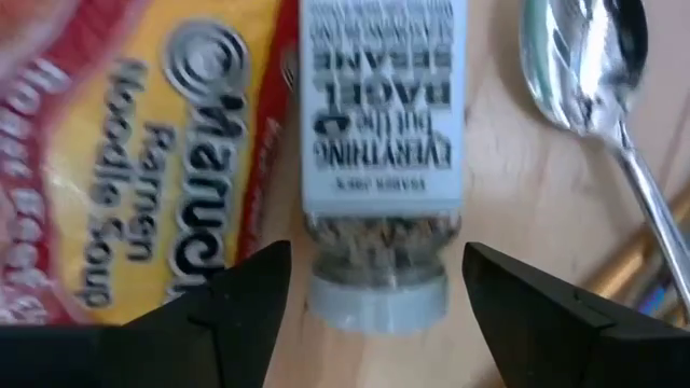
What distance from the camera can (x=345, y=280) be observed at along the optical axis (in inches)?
3.70

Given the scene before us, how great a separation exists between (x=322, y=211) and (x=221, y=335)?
3.9 centimetres

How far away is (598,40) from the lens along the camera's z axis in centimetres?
10.7

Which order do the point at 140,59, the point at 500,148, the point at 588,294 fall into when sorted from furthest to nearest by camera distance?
1. the point at 500,148
2. the point at 140,59
3. the point at 588,294

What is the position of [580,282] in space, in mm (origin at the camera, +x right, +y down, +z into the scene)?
(89, 33, 133)

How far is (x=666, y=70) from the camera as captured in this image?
4.86 inches

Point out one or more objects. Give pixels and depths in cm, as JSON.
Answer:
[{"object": "red-and-yellow ramen packet", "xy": [130, 162], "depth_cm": 9.3}, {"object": "seasoning jar", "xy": [383, 120], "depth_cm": 8.7}, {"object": "grey cap", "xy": [377, 300], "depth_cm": 9.2}]

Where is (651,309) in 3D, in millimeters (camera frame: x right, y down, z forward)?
(112, 42, 128)

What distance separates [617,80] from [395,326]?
0.338ft

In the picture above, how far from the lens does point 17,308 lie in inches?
3.80

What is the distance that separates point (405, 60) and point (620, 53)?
0.074 m

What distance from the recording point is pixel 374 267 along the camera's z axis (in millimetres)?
94

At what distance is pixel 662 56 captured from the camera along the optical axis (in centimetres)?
12.3

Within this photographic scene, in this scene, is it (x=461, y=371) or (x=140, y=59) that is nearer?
(x=140, y=59)

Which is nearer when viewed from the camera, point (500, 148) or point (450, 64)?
point (450, 64)

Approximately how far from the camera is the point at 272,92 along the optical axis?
106 mm

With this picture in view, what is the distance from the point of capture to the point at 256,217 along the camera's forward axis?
0.111 m
